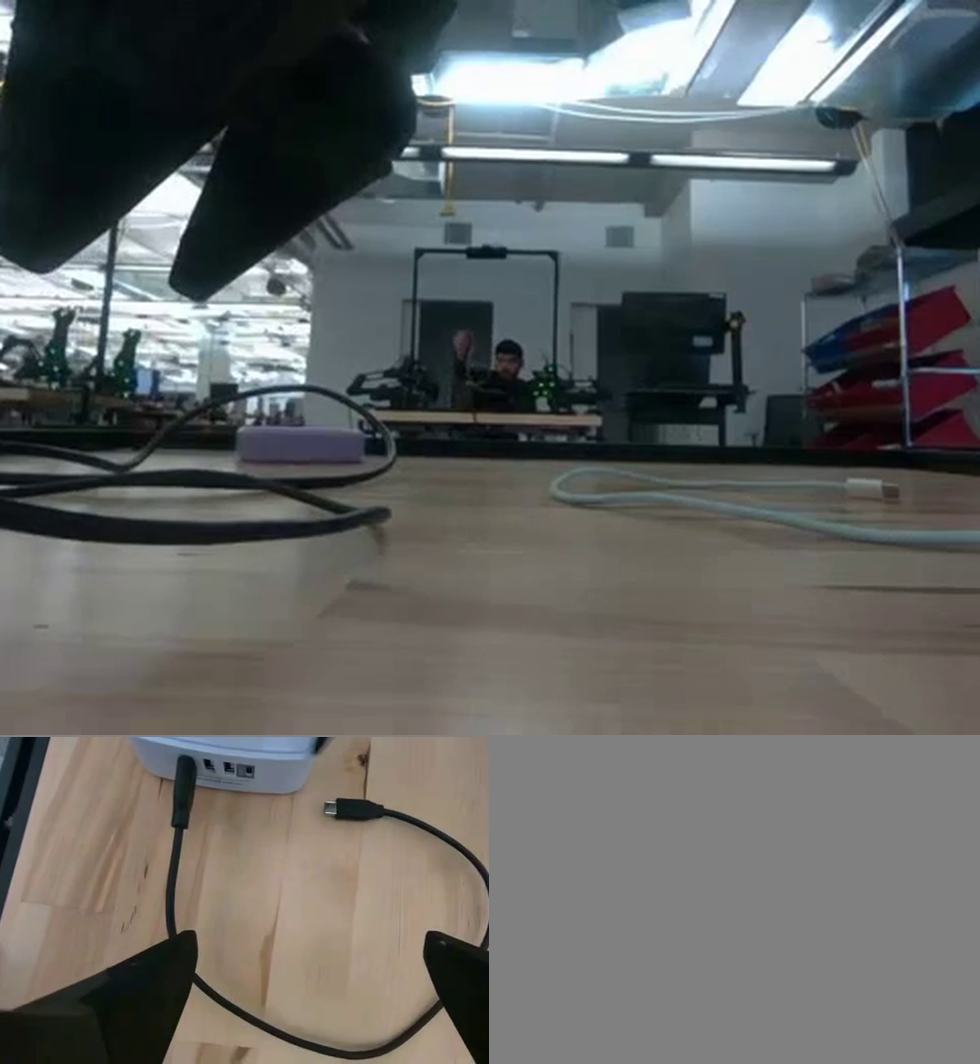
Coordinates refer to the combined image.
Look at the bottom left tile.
(1) Check the distance from my fingertips to the small loose connector at [344, 810].
Solution: About 0.102m
(2) To grab the white charger block at [224, 752], do I steer left or right?
Solution: Left
(3) how about the white charger block at [224, 752], up or down from the gripper's centerline in the gripper cam?
Solution: Up
(4) Robot self-check: advance 0.03m in gripper direction; still short of the white charger block at [224, 752]? (yes/no)
Solution: Yes
